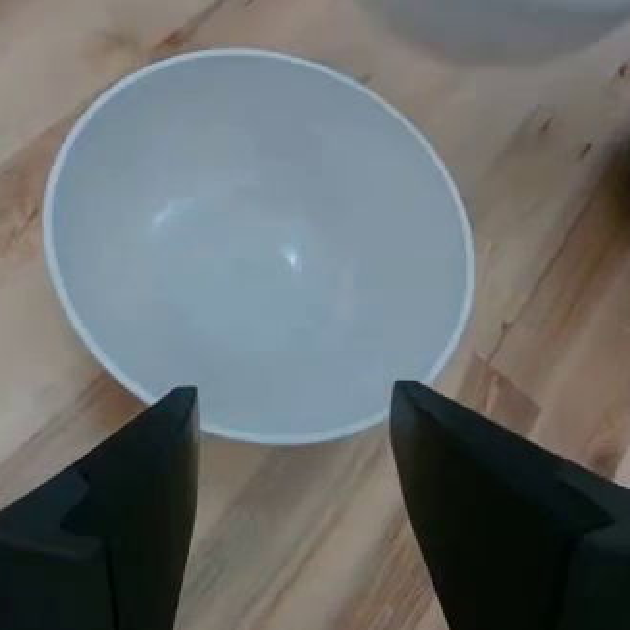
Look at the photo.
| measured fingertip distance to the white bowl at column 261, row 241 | 18.0 cm |
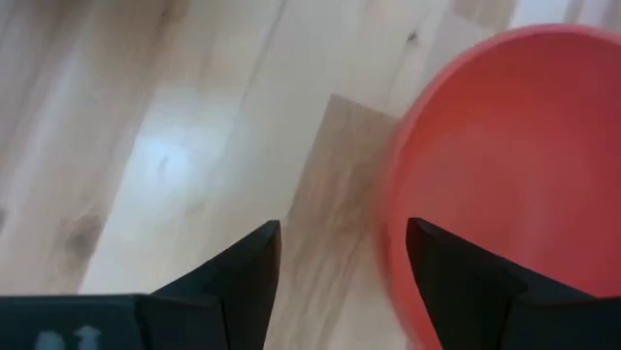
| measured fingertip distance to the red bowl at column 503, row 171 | 11.6 cm |
